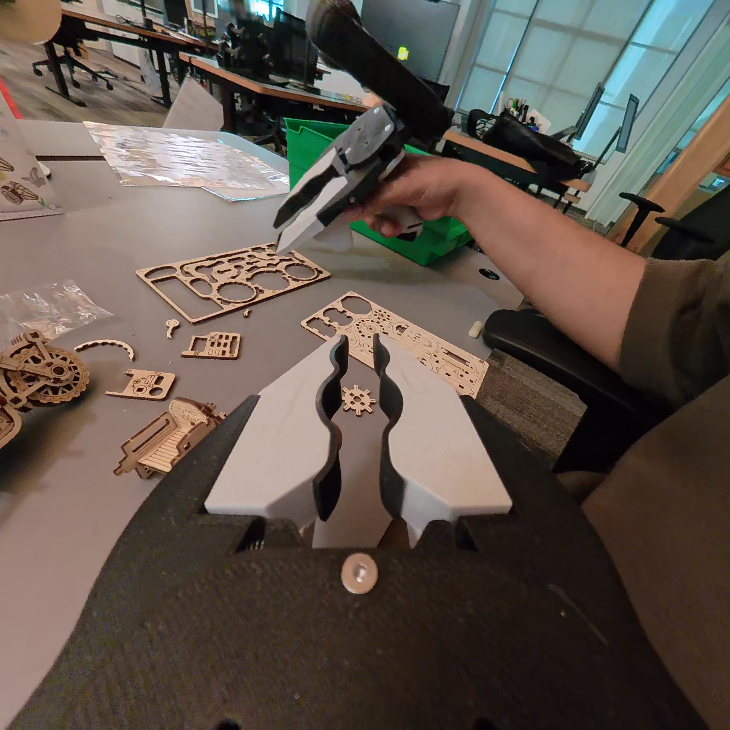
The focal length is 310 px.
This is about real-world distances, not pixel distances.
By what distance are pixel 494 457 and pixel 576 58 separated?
7119 mm

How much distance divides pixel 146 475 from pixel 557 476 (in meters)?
0.301

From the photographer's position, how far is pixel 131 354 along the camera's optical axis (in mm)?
209

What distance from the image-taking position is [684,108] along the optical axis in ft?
12.046

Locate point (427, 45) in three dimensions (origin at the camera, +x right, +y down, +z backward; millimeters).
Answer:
(911, -4676, -4487)

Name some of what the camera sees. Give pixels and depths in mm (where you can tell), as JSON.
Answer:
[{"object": "wooden seat-like assembly", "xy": [173, 434]}, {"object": "plastic bag", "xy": [47, 308], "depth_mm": 224}, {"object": "green bin", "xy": [316, 146]}, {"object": "chair armrest", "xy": [553, 355], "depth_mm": 294}, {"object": "small wooden gear", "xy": [357, 399], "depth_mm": 235}, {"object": "grey table", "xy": [256, 221], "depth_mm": 415}]

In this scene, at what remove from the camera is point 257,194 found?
1.576 ft

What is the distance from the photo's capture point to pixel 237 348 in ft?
0.779

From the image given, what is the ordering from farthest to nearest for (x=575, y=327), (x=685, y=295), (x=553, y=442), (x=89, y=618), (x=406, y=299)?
(x=553, y=442) → (x=406, y=299) → (x=575, y=327) → (x=685, y=295) → (x=89, y=618)

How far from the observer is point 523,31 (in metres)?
4.707

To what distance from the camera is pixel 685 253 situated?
1353 mm

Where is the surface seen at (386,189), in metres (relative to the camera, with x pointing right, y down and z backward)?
(0.021, -0.168, -0.295)

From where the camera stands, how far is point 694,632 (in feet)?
0.397

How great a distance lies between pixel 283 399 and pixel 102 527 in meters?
0.127

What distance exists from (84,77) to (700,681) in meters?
6.148

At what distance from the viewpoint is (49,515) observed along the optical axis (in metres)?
0.140

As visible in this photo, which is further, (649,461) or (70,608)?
(649,461)

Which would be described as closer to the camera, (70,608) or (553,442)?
(70,608)
